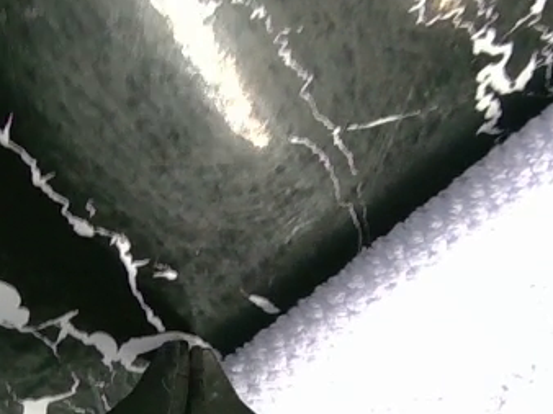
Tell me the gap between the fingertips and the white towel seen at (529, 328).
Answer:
10.3 cm
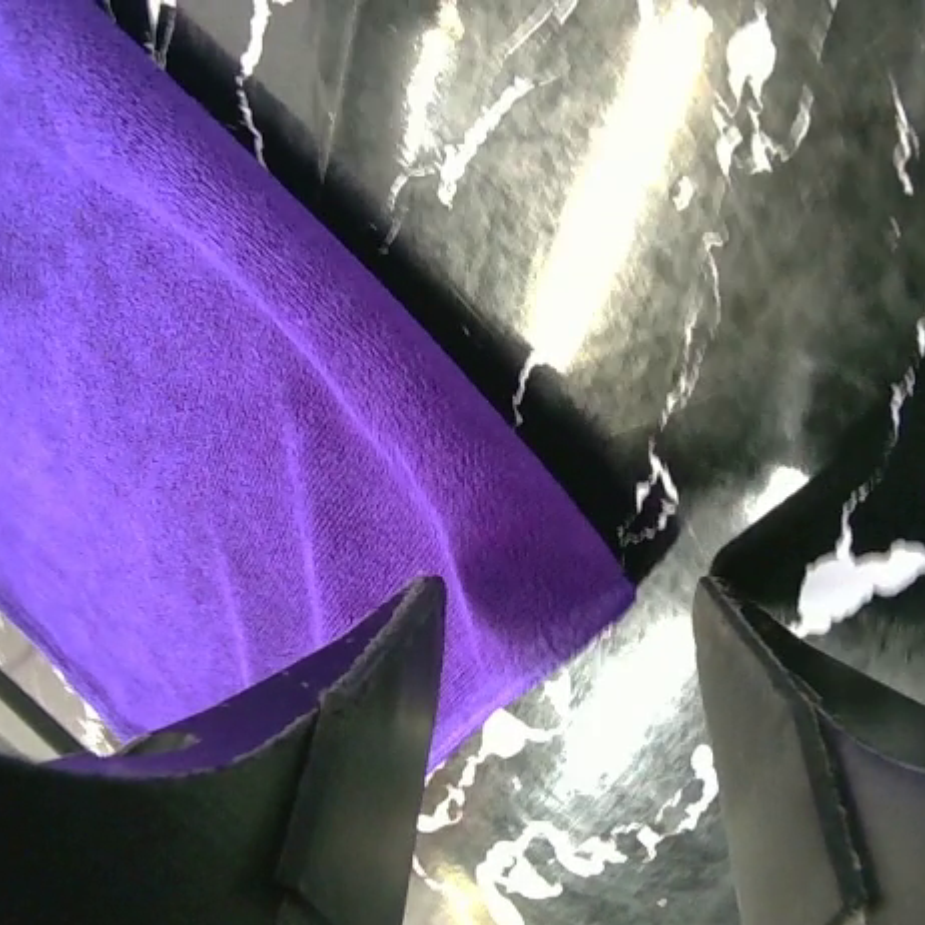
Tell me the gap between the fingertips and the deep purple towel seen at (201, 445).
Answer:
11.5 cm
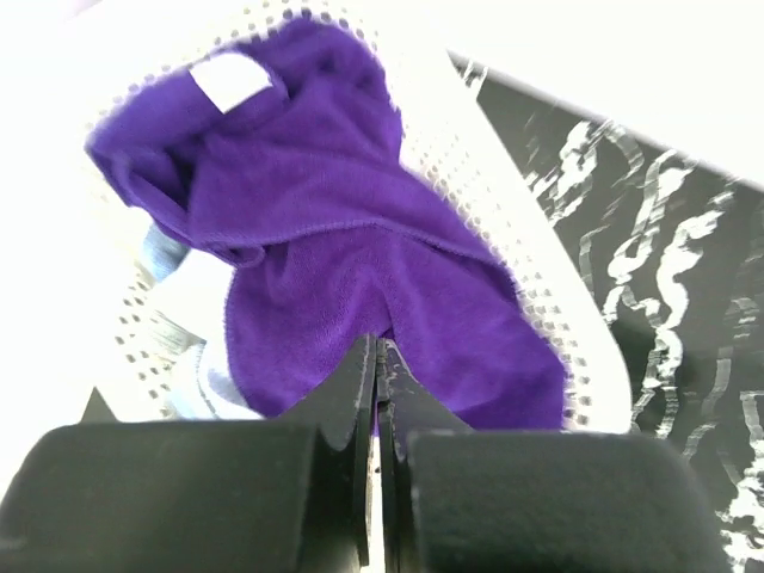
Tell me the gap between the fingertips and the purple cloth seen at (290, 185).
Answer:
15.8 cm
